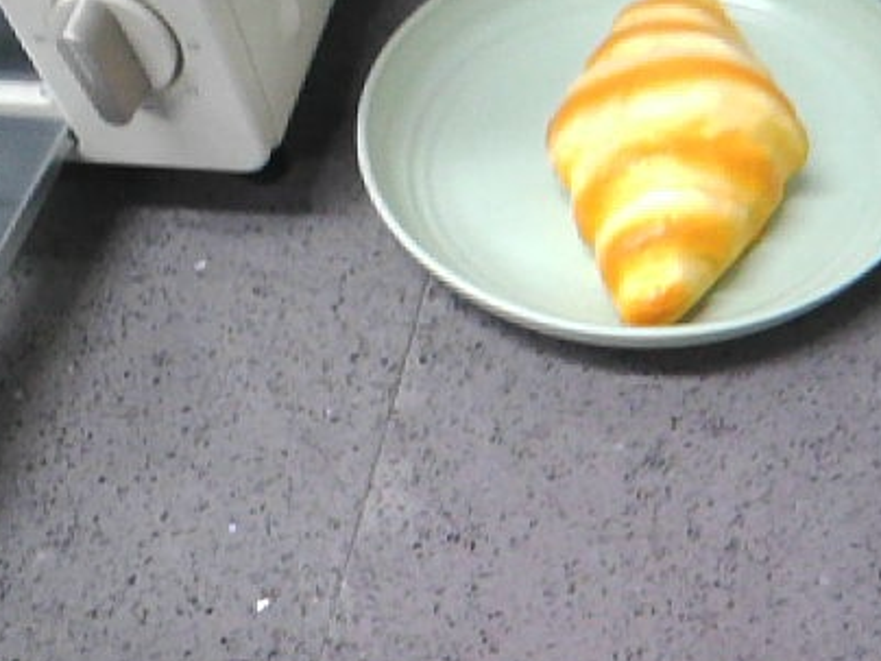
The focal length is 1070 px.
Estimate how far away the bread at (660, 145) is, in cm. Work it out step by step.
Actual size ≈ 8.3 cm
Opposite edges: (595, 53), (739, 256)
Size in the image = √((739 − 595)² + (256 − 53)²) = 249 px
Depth = focal length × actual size / size in the image = 1070 × 8.3 / 249 = 35.7 cm
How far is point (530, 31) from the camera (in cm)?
40.8
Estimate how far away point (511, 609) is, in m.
0.297
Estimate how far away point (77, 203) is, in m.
0.387
